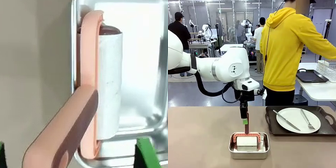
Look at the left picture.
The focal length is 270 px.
How far would I have to move to get from the lint roller at (110, 81) to the spot at (44, 152) in a straight line in cm?

12.1 cm

depth from camera for the spot at (49, 76)
In cm, please.

26.9 cm

Tell me the distance from the viewpoint to the lint roller at (110, 81). In cm, please.

22.9 cm

Which is at less depth: the spot at (44, 152) or the spot at (66, 31)?

The spot at (44, 152)

Please identify which of the spot at (114, 55) and the spot at (22, 106) is nearest the camera.

The spot at (114, 55)

Taking 50 cm as the threshold, is the spot at (31, 48) beyond it from the camera?

No

